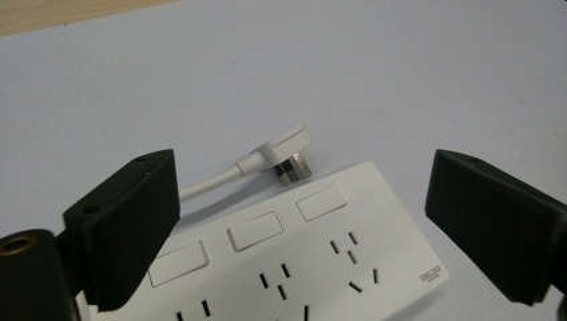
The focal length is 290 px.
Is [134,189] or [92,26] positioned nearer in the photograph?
[134,189]

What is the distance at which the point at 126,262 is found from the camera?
0.069 meters

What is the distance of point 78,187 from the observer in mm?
192

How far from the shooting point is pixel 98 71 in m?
0.244

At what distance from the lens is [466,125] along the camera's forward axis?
0.847 feet

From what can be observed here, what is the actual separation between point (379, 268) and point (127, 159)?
0.180m

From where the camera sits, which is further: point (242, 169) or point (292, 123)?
point (292, 123)

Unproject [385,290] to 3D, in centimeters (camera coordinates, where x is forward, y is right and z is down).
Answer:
(15.2, 5.4, 6.8)

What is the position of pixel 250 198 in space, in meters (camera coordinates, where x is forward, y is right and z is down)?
(0.200, -0.023, 0.026)

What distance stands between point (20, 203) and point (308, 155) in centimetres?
19.2

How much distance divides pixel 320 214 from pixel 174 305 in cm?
9.0

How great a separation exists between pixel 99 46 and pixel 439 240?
32.1cm

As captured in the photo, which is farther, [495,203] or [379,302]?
[379,302]

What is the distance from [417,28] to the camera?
1.070 ft

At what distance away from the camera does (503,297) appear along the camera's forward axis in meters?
0.184

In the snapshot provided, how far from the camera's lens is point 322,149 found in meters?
0.226

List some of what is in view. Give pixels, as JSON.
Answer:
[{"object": "white cord", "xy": [206, 183]}]

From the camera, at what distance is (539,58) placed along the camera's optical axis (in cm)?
32.8
